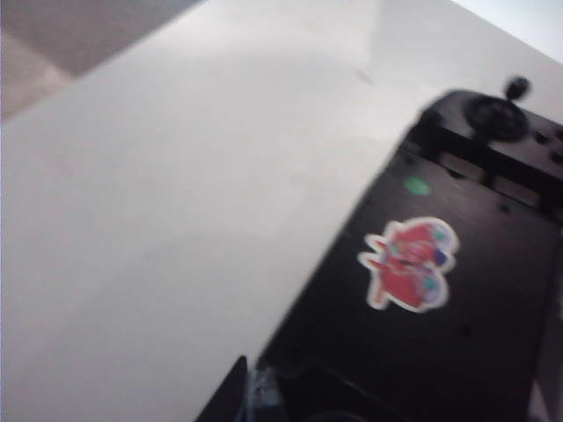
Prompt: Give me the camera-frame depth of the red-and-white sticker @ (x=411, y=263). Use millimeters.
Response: 162 mm

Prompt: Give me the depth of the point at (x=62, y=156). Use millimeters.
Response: 169 mm

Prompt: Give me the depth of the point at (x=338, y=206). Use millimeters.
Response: 195 mm

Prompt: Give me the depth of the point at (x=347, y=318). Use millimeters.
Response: 142 mm

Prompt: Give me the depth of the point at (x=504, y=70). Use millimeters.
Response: 308 mm

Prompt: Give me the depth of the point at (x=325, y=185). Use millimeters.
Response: 200 mm

